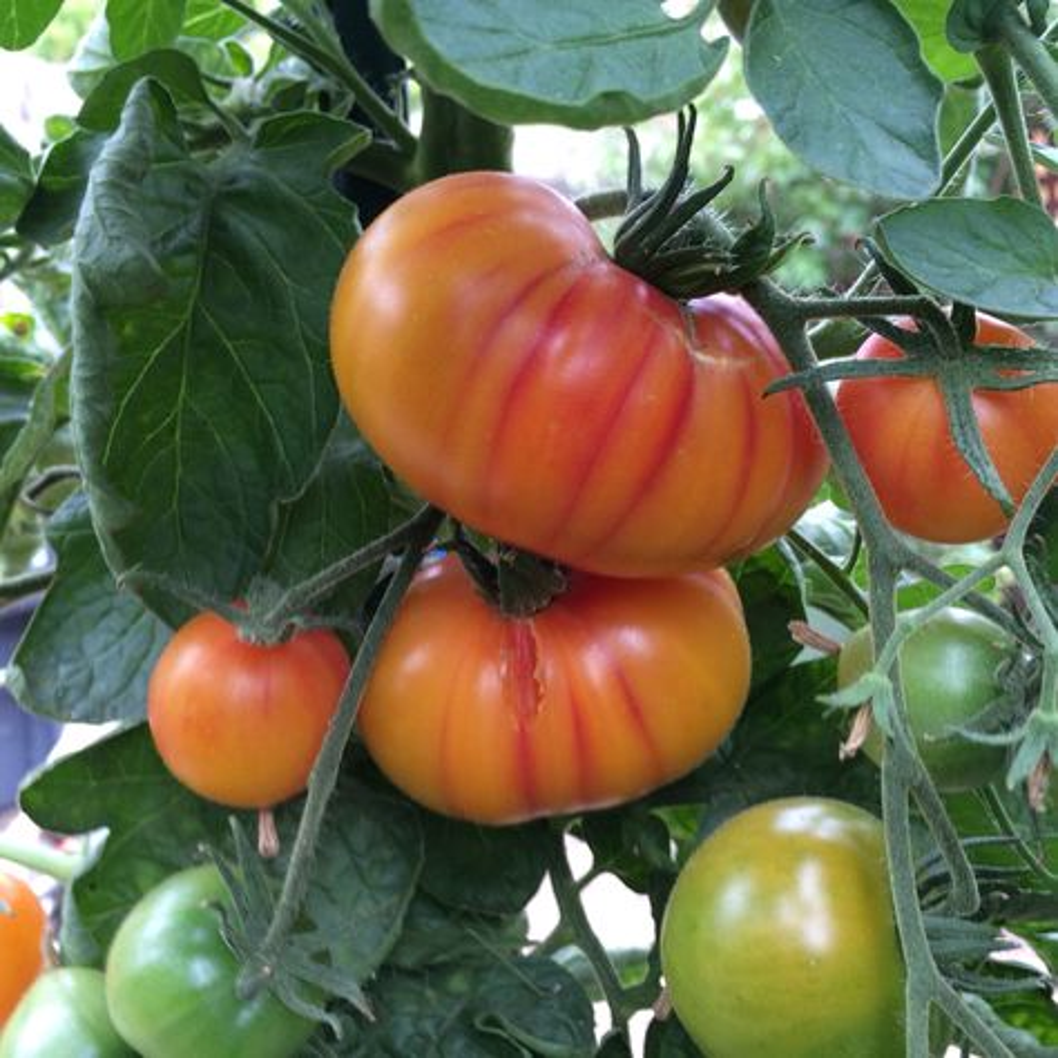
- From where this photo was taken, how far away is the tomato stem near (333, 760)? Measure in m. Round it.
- approximately 0.47 m
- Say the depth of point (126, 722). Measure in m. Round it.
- approximately 0.55 m
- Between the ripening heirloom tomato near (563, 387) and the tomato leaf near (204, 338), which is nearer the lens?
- the ripening heirloom tomato
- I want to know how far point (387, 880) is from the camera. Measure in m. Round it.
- approximately 0.53 m
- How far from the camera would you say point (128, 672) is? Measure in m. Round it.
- approximately 0.55 m
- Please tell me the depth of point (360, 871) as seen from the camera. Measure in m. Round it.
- approximately 0.52 m
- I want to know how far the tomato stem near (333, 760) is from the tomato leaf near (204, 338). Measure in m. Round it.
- approximately 0.11 m
